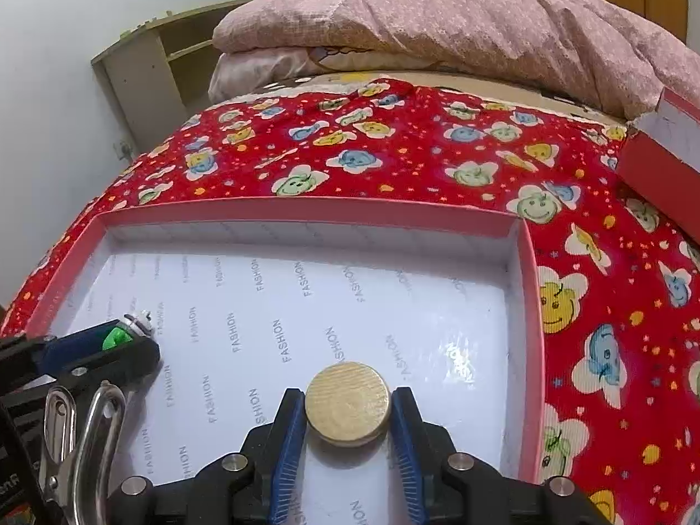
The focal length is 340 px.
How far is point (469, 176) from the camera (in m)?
0.219
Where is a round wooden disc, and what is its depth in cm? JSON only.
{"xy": [348, 397], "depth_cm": 11.6}
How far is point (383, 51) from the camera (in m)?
0.463
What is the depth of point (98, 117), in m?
0.932
